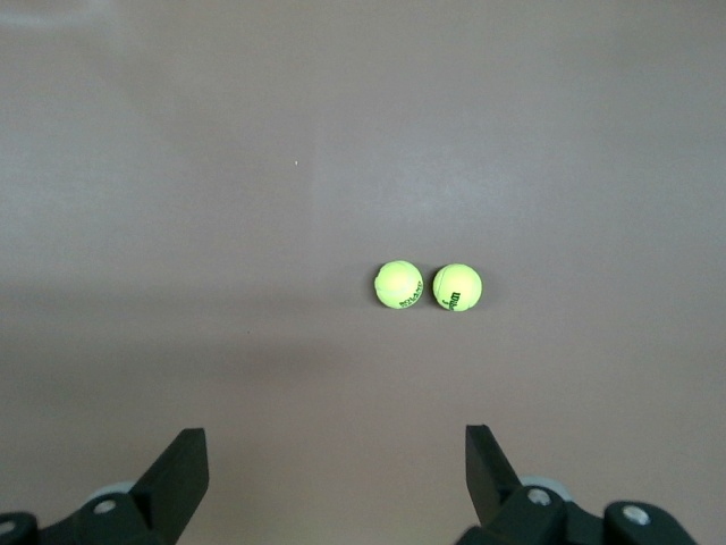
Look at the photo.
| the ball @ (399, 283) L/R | Right. |
